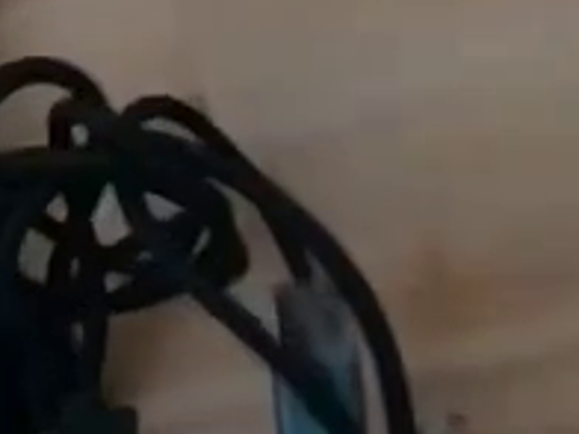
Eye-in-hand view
How far back from the lens is the spot at (x=220, y=255)?
187 mm
From where this photo was taken, how far away is the spot at (x=497, y=403)?
175 mm
Is the spot at (x=252, y=28) less than 300 mm from the camera? (Y/N)
Y
how far is the spot at (x=497, y=403) from the spot at (x=462, y=208) in real life
37 mm
